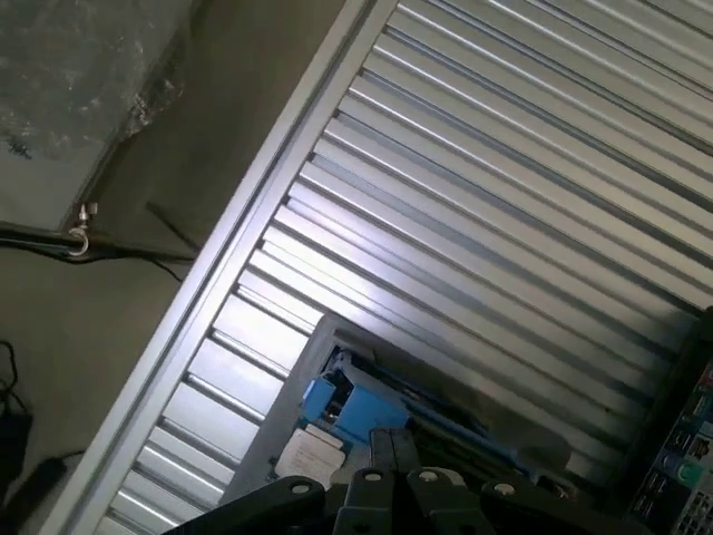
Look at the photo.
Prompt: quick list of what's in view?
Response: slatted metal surface, grey tray with blue parts, gripper, cables, clear plastic wrap, electronics at right edge

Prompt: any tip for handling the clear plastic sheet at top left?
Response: pinch a loose fold, lift gently

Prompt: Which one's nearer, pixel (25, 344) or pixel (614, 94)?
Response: pixel (614, 94)

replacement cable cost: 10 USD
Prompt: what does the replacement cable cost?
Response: 10 USD

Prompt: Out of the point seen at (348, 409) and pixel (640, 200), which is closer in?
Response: point seen at (348, 409)

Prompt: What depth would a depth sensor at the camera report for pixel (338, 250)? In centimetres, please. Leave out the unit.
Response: 34.3

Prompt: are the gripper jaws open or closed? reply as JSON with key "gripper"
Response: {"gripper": "closed"}

